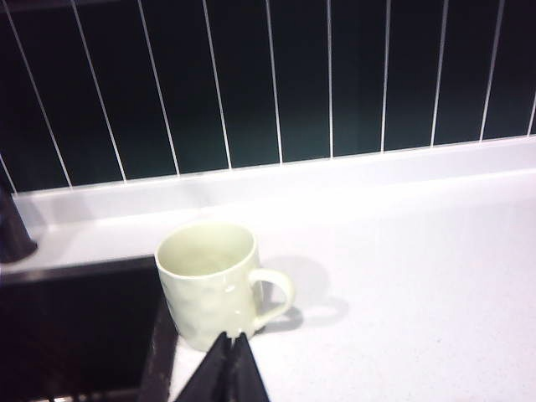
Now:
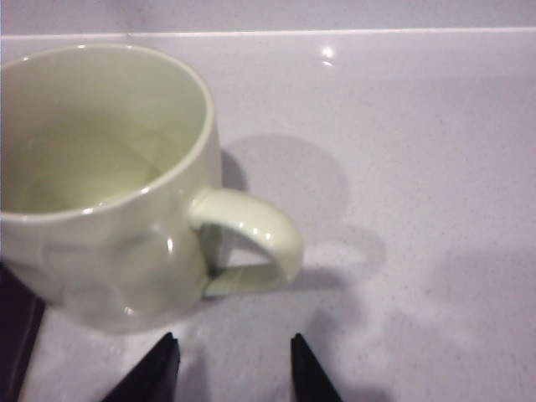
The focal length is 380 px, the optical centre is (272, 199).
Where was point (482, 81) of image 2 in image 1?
[409, 214]
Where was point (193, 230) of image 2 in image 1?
[250, 287]
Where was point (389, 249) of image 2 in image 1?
[350, 306]
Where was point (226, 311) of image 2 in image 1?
[266, 339]
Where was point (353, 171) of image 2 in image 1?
[331, 269]
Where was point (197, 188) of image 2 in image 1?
[251, 268]
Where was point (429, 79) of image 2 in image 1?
[377, 217]
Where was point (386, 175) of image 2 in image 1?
[350, 270]
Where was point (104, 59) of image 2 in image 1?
[210, 225]
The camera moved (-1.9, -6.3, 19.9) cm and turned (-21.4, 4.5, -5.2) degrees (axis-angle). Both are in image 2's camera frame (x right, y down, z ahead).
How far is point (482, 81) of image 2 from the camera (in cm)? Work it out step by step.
Same point in image 1: (409, 214)
Lens distortion: small
Corrected for the turn = (409, 214) rotated by (21.4, -4.5, 5.2) degrees = (387, 81)
Shift in x = 387 - 482 = -95 px
Pixels from centre = 387 - 272 = 115 px
Depth = (focal length · move right - pixels from centre · move ahead) / shift = (380 · (-1.9) - 115 · 19.9) / (-95) = (-722 - 2288.5) / (-95) = -3010.5 / (-95) = 31.7 cm
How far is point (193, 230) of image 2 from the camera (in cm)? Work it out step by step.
Same point in image 1: (250, 287)
Lens distortion: small
Corrected for the turn = (250, 287) rotated by (21.4, -4.5, 5.2) degrees = (219, 140)
Shift in y = 140 - 230 = -90 px
Pixels from centre = 140 - 199 = -59 px
Depth = (focal length · move down - pixels from centre · move ahead) / shift = (380 · (-6.3) - (-59) · 19.9) / (-90) = (-2394 - (-1174.1)) / (-90) = -1219.9 / (-90) = 13.6 cm
